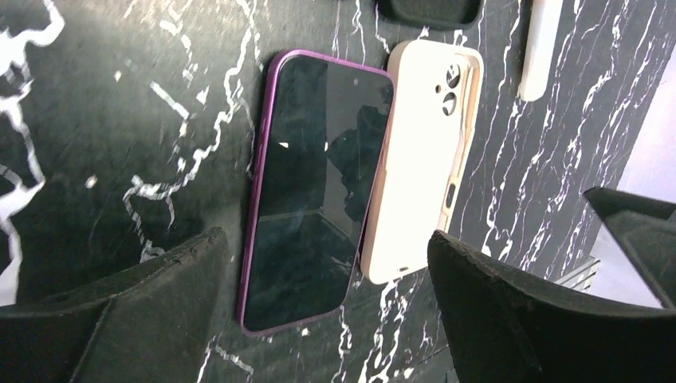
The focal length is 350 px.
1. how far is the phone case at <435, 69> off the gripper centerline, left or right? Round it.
That's 0.07 m right.
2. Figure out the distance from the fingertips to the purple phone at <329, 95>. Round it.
Around 0.07 m, I'd say.
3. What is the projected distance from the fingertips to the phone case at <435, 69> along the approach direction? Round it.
0.11 m forward.
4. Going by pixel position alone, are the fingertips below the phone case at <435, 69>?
Yes.
